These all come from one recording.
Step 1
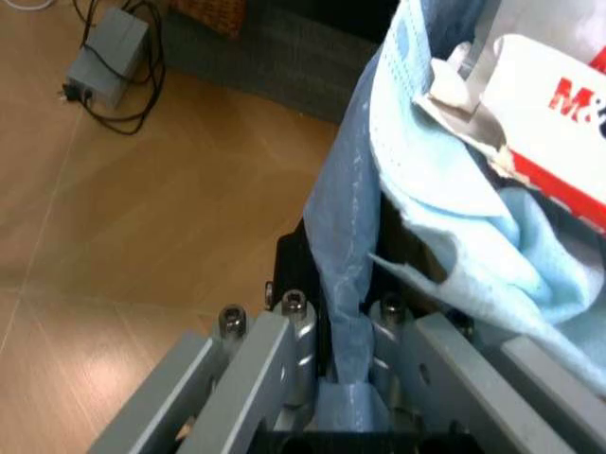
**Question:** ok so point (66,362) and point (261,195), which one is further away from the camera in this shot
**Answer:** Point (261,195).

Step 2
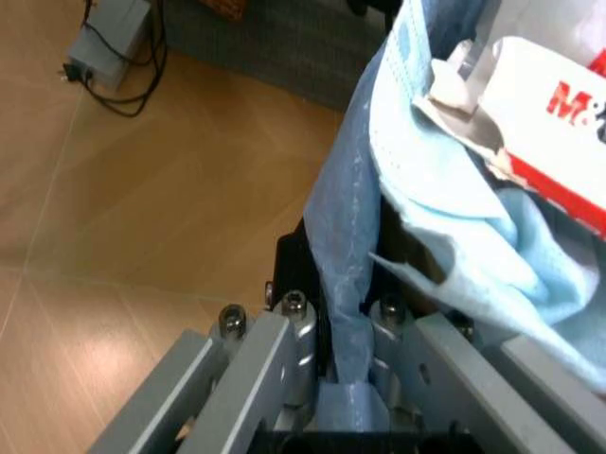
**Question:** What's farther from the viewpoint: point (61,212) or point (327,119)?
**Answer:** Point (327,119).

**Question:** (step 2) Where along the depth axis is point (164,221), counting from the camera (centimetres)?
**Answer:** 86.2 cm.

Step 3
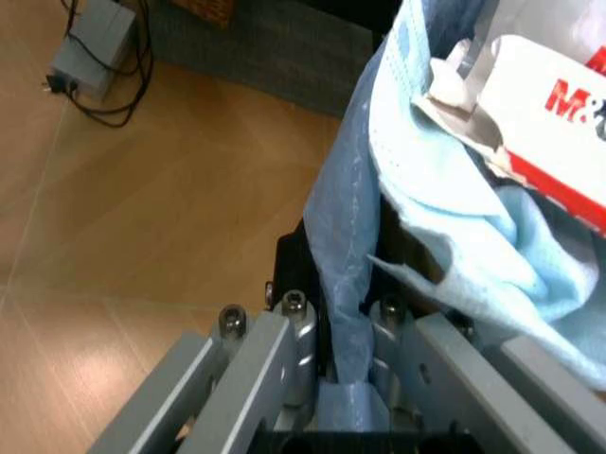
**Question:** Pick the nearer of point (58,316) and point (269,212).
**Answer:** Point (58,316).

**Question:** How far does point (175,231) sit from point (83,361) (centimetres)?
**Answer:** 31.7 cm.

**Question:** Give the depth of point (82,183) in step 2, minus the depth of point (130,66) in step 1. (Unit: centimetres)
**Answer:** -12.4 cm.

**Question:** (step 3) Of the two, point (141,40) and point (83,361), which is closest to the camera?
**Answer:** Point (83,361).

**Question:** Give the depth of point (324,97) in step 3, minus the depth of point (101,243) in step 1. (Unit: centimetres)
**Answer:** 28.9 cm.

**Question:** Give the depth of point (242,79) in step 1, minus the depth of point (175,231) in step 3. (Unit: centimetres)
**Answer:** 19.0 cm.

